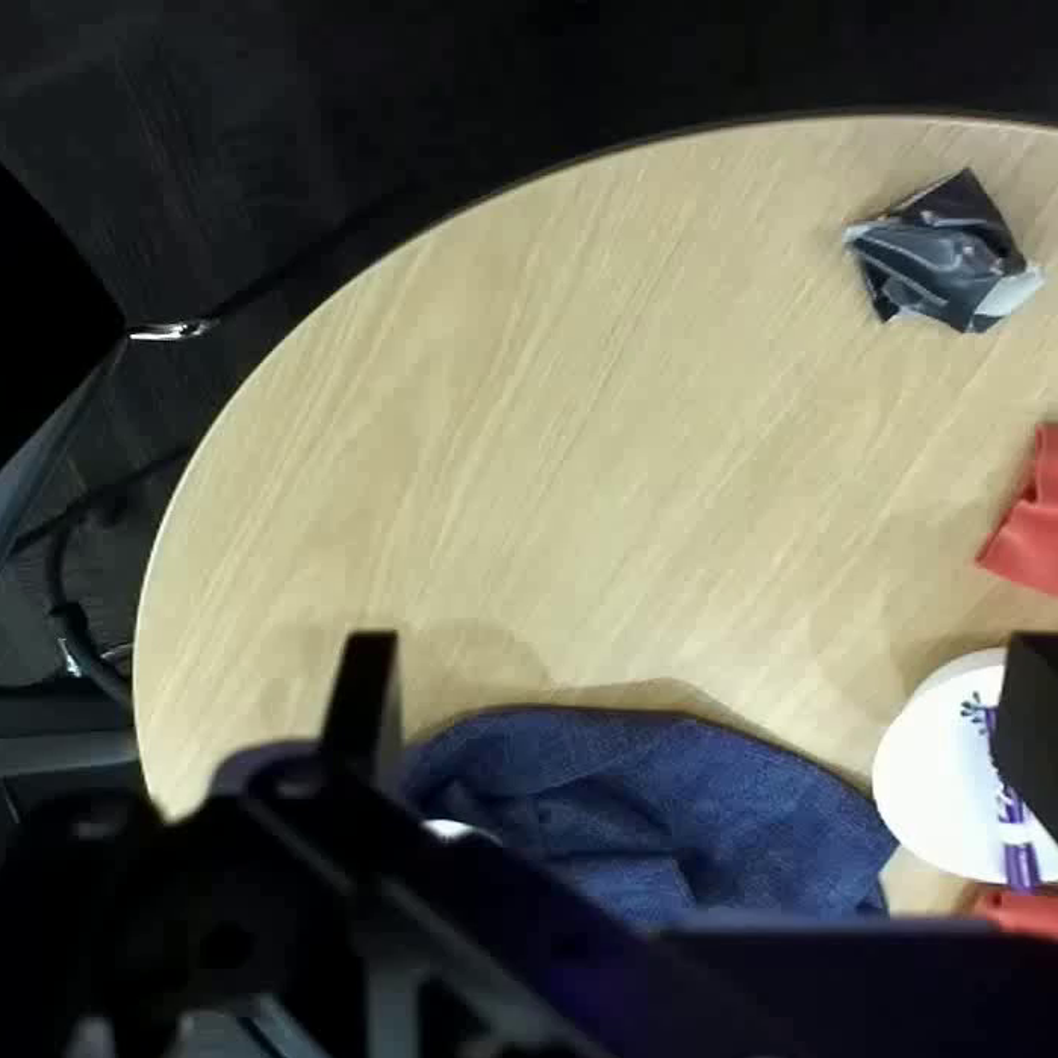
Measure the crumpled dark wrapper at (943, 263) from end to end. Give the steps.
Physical size ≈ 7.0 cm
Edge pixels: (910, 198), (979, 332)
Size in the image = √((979 − 910)² + (332 − 198)²) = 151 px
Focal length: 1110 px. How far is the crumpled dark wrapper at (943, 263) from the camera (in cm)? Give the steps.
Depth = focal length × physical size ÷ size in the image = 1110 × 7.0 ÷ 151 = 51.5 cm
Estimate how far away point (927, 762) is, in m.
0.63
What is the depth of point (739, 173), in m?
0.52
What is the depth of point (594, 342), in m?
0.58
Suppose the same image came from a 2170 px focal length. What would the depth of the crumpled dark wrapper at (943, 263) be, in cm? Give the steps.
Depth = focal length × physical size ÷ size in the image = 2170 × 7.0 ÷ 151 = 100.6 cm
